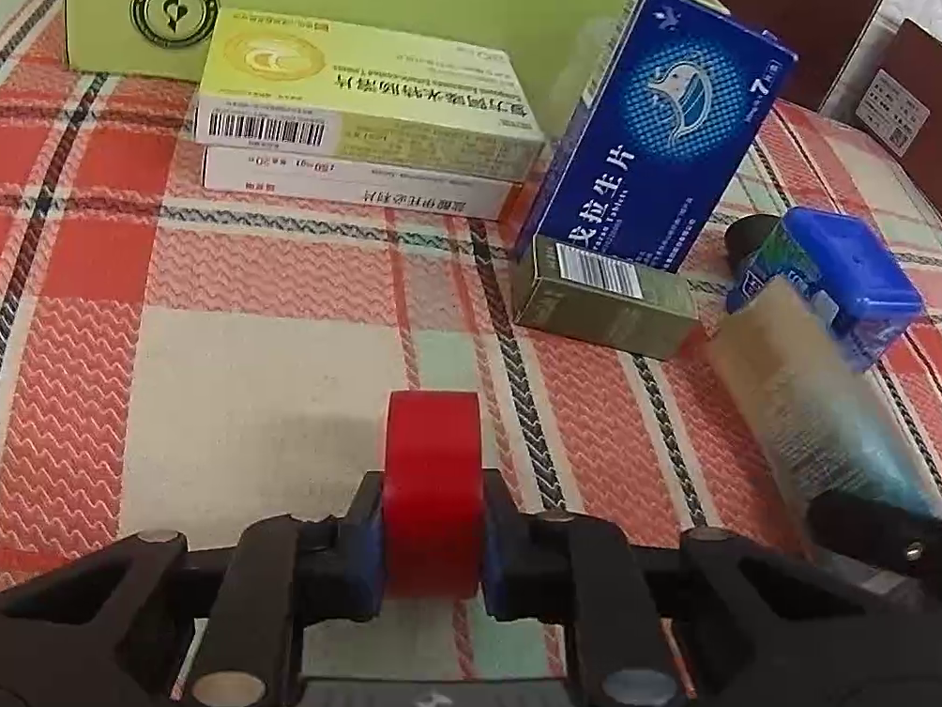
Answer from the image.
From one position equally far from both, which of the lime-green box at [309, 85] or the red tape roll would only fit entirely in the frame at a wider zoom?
The lime-green box.
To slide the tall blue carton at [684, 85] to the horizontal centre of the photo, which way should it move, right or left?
Left.
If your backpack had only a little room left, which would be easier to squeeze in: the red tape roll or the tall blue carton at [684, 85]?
The red tape roll.
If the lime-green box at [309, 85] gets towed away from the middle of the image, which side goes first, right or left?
Left.
